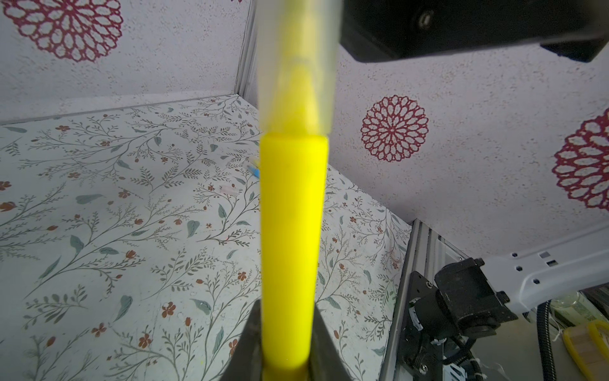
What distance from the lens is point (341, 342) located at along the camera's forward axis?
32.5cm

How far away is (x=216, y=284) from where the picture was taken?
1.040 feet

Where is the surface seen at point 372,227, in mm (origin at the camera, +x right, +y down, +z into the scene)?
(217, 92, 539)

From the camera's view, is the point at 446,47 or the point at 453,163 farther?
the point at 453,163

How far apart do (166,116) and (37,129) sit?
229mm

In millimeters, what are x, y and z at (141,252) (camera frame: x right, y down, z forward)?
(-210, 87, 309)

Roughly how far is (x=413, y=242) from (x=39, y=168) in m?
0.774

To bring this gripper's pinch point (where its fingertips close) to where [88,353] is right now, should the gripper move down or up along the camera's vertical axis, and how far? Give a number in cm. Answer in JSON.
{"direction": "down", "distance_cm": 11.3}

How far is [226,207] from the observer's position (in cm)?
41.8

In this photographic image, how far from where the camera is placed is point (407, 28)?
8.6 cm

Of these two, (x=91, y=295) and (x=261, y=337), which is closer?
(x=261, y=337)

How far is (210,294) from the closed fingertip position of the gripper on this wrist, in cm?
25.5

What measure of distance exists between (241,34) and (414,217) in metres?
0.771

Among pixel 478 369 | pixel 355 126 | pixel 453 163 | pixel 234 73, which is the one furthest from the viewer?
pixel 234 73

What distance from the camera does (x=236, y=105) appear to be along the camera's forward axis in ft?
2.353

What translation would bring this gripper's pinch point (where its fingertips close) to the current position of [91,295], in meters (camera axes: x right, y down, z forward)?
(-0.235, 0.070, 0.164)

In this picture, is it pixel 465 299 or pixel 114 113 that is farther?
pixel 114 113

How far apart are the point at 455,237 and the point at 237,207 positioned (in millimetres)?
607

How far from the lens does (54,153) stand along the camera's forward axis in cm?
36.3

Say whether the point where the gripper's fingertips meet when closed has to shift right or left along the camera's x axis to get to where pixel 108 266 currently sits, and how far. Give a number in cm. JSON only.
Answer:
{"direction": "left", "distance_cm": 23.6}

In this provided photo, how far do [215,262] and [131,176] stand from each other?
220 mm

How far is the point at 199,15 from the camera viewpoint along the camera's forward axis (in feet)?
1.849

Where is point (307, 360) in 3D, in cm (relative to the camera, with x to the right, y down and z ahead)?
(0.7, 5.1, 6.7)

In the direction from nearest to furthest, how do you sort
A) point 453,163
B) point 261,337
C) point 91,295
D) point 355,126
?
point 261,337 → point 91,295 → point 453,163 → point 355,126

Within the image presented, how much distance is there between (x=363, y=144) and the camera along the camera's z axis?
64.8 cm

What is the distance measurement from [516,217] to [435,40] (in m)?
0.664

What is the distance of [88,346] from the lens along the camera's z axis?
22.8cm
